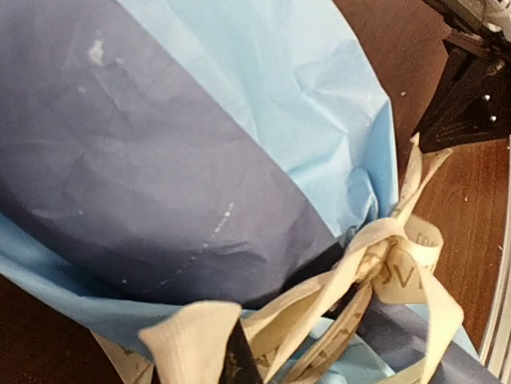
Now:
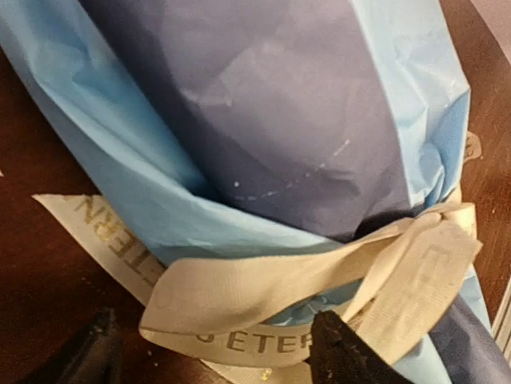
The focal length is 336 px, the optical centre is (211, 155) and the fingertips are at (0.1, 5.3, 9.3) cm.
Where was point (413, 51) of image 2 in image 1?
[319, 77]
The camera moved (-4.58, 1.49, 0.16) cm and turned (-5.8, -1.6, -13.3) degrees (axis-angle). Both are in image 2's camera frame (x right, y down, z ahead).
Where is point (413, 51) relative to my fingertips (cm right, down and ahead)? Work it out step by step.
Same point in image 1: (319, 77)
Lens distortion: too large to triangulate
Depth ≈ 15.5 cm
Right of the camera ≈ 11.0 cm
Down from the camera ≈ -5.7 cm
Offset = (right, down, depth) - fingertips = (11.0, -5.7, 15.5) - (0.1, 5.3, 9.3) = (10.9, -11.0, 6.2) cm
Would closing now pinch that exact spot? no
